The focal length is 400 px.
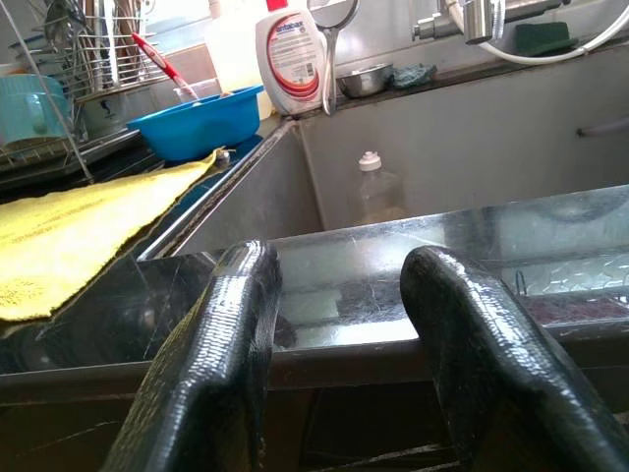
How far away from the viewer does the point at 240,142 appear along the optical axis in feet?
1.551

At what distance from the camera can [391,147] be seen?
574 mm

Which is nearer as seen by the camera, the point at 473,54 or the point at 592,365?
the point at 592,365

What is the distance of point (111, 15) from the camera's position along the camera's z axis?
513 mm

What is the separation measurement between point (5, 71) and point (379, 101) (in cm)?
51.5

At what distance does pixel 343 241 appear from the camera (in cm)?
17.7

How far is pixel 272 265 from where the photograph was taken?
0.096 metres

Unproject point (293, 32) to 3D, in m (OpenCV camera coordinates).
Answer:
(-0.035, -0.267, 0.533)

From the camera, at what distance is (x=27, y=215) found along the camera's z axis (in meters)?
0.379

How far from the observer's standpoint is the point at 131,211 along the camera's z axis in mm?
304

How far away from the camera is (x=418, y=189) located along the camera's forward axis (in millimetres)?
596

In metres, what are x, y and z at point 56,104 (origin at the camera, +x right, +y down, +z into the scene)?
(-0.324, -0.156, 0.487)

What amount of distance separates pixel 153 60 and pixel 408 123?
1.217 feet

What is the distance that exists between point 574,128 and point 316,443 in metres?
0.563

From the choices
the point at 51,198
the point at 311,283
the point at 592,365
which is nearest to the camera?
the point at 592,365

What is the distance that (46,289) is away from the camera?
209 millimetres

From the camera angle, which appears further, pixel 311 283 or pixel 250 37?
pixel 250 37

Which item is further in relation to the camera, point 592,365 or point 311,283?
point 311,283

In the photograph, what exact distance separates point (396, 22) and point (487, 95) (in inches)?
6.49

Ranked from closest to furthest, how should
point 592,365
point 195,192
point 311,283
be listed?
point 592,365 < point 311,283 < point 195,192

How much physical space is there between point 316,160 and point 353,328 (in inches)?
19.38

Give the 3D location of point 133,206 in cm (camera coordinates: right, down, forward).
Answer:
(-14.9, -2.0, 31.7)

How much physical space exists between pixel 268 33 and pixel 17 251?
1.332 feet
